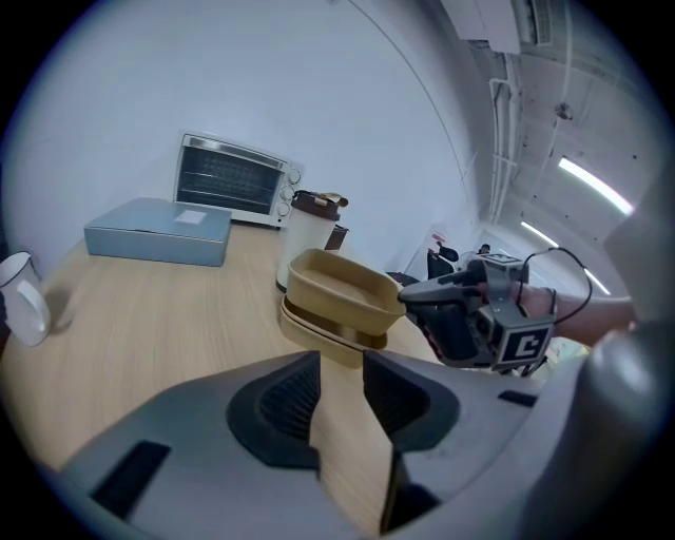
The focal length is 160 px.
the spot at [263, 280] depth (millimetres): 316
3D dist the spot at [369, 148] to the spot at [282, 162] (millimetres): 754
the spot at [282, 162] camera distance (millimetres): 450
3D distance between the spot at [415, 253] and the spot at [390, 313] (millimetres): 2302
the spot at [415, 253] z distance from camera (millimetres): 2205
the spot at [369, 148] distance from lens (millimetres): 894
